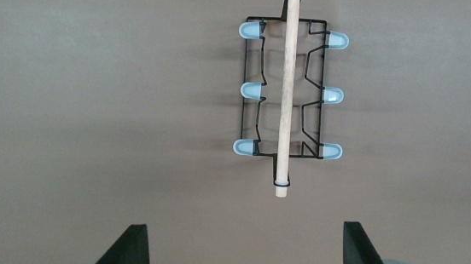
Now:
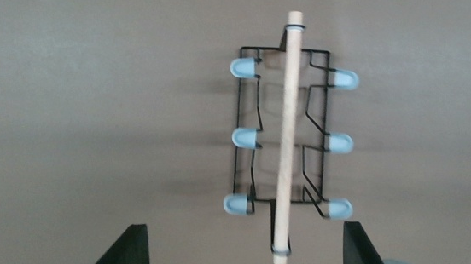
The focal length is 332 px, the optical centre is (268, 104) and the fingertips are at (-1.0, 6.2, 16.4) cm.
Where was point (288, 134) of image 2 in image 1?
[288, 85]
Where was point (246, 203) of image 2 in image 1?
[252, 145]
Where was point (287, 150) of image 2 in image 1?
[287, 98]
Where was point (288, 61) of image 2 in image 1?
[289, 23]
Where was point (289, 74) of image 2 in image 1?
[289, 34]
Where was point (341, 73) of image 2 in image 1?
[335, 35]
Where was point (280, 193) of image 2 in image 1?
[281, 136]
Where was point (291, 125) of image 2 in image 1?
[291, 77]
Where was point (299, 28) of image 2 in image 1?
out of view
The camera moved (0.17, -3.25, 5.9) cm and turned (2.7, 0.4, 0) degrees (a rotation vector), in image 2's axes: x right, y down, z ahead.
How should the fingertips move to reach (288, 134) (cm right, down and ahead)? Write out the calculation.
Match in image 1: (288, 85)
Lens distortion: small
With the camera's turn undone = (288, 85) rotated by (-2.7, -0.4, 0) degrees = (286, 101)
Parallax in y = 101 - 134 = -33 px
Pixels from centre = 101 - 104 = -3 px
Depth = (focal length × move down - pixels from centre × move ahead) / parallax = (332 × (-3.25) - (-3) × 5.9) / (-33) = (-1079 - (-17.7)) / (-33) = -1061.3 / (-33) = 32.2 cm
Right of the camera = (x - centre x) × depth / focal length = (288 - 268) × 32.2 / 332 = 1.9 cm
Down from the camera = (y - centre y) × depth / focal length = (134 - 104) × 32.2 / 332 = 2.9 cm
From the fingertips = (right, down, depth) - fingertips = (1.9, 2.9, 32.2) - (-1.0, 6.2, 16.4) = (2.9, -3.3, 15.8) cm
Between the fingers? no
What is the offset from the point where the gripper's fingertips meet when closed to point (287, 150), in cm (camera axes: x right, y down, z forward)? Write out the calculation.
Match in image 1: (287, 98)
Lens distortion: small
With the camera's turn undone = (287, 98) rotated by (-2.7, -0.4, 0) degrees = (285, 114)
Parallax in y = 114 - 150 = -36 px
Pixels from centre = 114 - 104 = 10 px
Depth = (focal length × move down - pixels from centre × move ahead) / parallax = (332 × (-3.25) - 10 × 5.9) / (-36) = (-1079 - 59) / (-36) = -1138 / (-36) = 31.6 cm
Right of the camera = (x - centre x) × depth / focal length = (287 - 268) × 31.6 / 332 = 1.8 cm
Down from the camera = (y - centre y) × depth / focal length = (150 - 104) × 31.6 / 332 = 4.4 cm
From the fingertips = (right, down, depth) - fingertips = (1.8, 4.4, 31.6) - (-1.0, 6.2, 16.4) = (2.8, -1.8, 15.2) cm
Between the fingers? no
